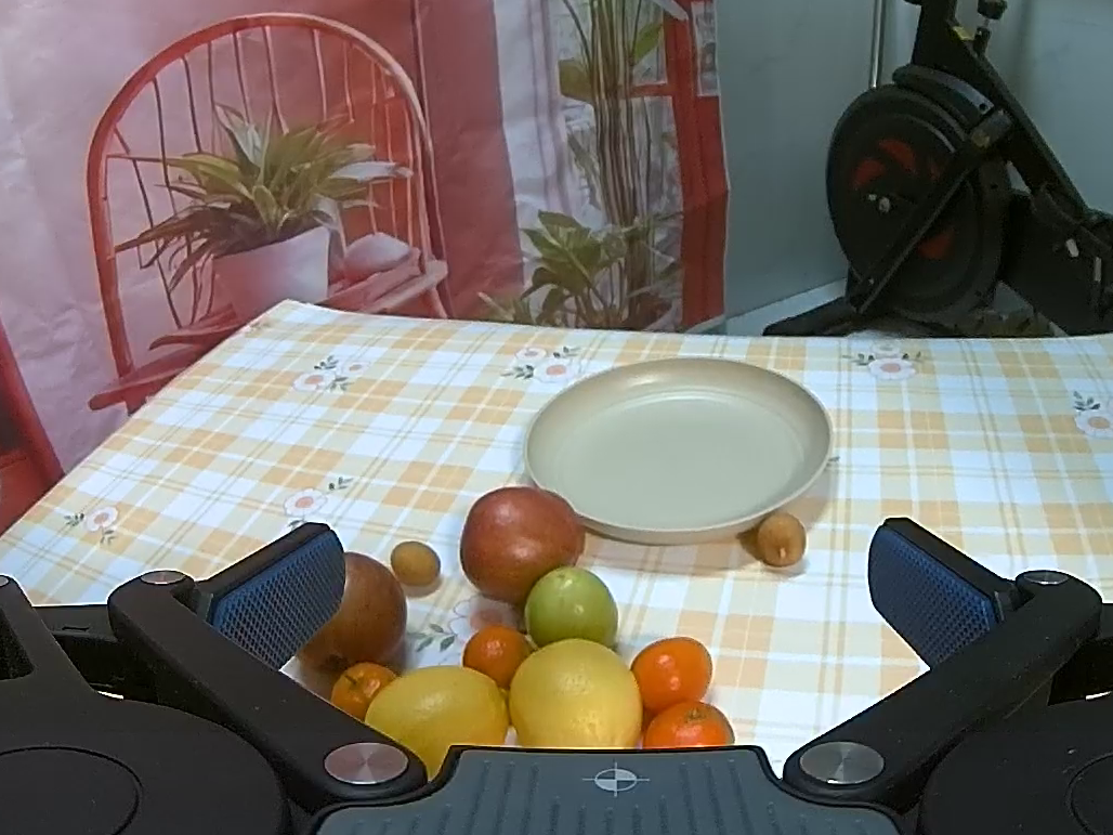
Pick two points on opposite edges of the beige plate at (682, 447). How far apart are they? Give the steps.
Real size ≈ 19.6 cm
Edges: (528, 469), (831, 432)
Apparent size = √((831 - 528)² + (469 - 432)²) = 305 px
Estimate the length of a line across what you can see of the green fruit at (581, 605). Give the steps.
Real size ≈ 4.3 cm
Edges: (525, 606), (615, 605)
Apparent size = √((615 - 525)² + (606 - 605)²) = 90 px
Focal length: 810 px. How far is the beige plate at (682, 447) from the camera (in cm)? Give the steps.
Distance from the camera = focal length × real size / apparent size = 810 × 19.6 / 305 = 52.1 cm
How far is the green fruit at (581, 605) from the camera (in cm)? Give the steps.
Distance from the camera = focal length × real size / apparent size = 810 × 4.3 / 90 = 38.7 cm
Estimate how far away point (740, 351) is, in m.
0.665
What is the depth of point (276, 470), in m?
0.556
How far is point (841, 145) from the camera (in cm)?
160.8
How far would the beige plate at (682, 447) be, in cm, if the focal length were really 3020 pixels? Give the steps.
Distance from the camera = focal length × real size / apparent size = 3020 × 19.6 / 305 = 194.1 cm
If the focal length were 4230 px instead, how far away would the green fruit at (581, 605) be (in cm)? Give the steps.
Distance from the camera = focal length × real size / apparent size = 4230 × 4.3 / 90 = 202.1 cm
